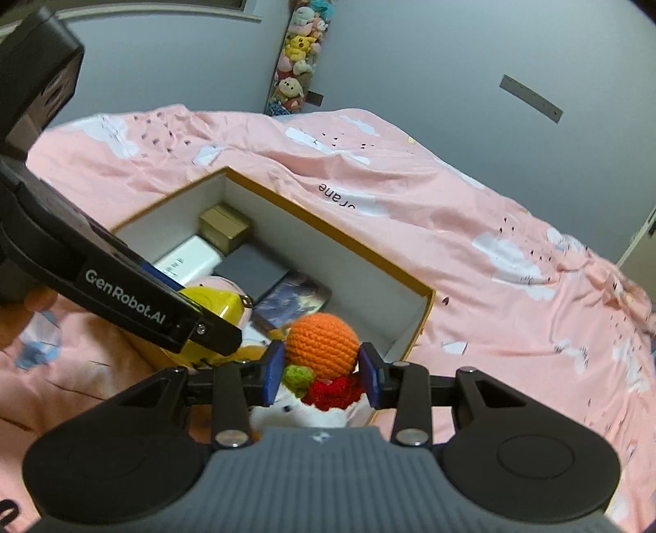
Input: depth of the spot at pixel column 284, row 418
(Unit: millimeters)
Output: 227
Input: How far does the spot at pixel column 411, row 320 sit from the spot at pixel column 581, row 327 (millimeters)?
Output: 565
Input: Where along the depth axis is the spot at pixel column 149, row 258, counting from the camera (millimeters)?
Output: 331
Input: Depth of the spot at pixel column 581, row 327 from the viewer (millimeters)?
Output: 540
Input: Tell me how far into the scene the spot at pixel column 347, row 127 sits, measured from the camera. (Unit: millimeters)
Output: 915
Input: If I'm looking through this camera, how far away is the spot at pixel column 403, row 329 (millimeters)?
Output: 357
